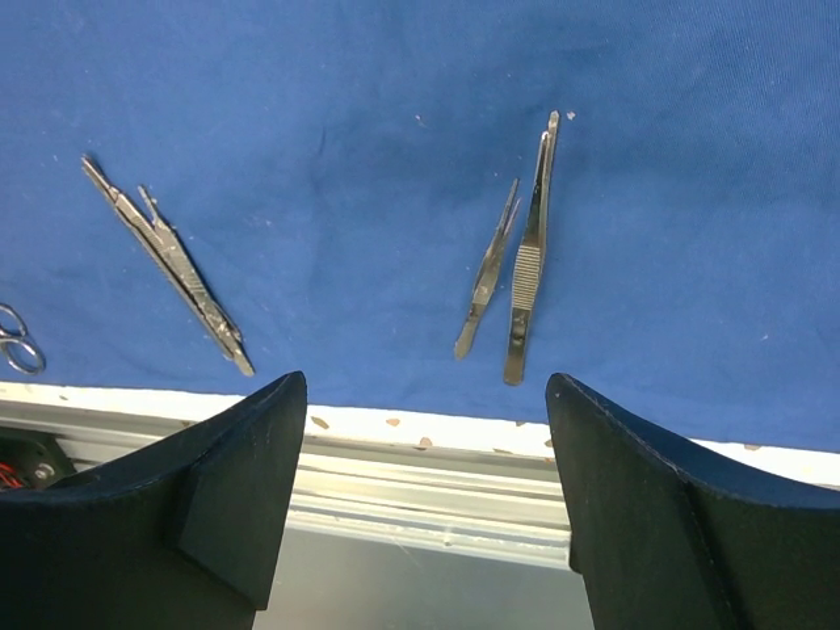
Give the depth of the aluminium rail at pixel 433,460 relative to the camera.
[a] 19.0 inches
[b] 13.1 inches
[b]

